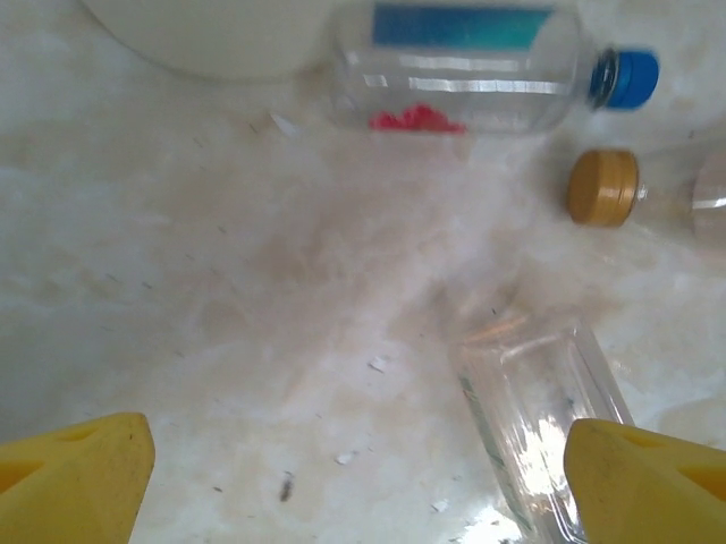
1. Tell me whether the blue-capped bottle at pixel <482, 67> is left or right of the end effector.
I'd say right.
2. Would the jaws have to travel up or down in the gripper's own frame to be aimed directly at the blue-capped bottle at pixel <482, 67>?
The gripper should go up.
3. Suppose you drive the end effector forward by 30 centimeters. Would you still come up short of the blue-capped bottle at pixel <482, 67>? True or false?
false
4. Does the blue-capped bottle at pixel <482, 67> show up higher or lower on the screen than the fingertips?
The blue-capped bottle at pixel <482, 67> is higher in the photo.
